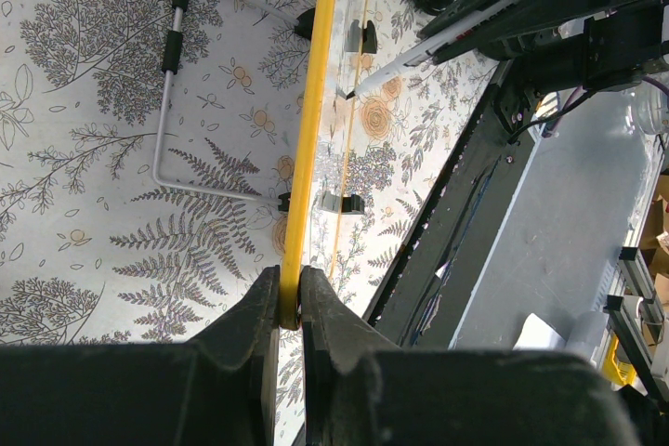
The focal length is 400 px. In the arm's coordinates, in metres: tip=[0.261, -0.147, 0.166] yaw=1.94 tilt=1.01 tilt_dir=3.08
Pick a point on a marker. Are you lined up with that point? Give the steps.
Marker: at (459, 30)
Where the gripper would land if it went straight down: (172, 254)
Error right in the picture ≈ 0.103 m
Error up in the picture ≈ 0.123 m
Picture right, in the arm's axes = (cos(yaw), sin(yaw)) = (cos(1.94), sin(1.94)) = (-0.361, 0.933)
Picture up, in the arm's axes = (-sin(yaw), cos(yaw)) = (-0.933, -0.361)
Move = error right × picture right + error up × picture up = 0.103 × (-0.361, 0.933) + 0.123 × (-0.933, -0.361) = (-0.152, 0.052) m
Goal = tip + move = (0.261, -0.147) + (-0.152, 0.052) = (0.109, -0.095) m
Distance to move = √((-0.152)² + 0.052²) = 0.161 m
Lined up (within 0.02 m)? 0.161 ≥ 0.02, so no
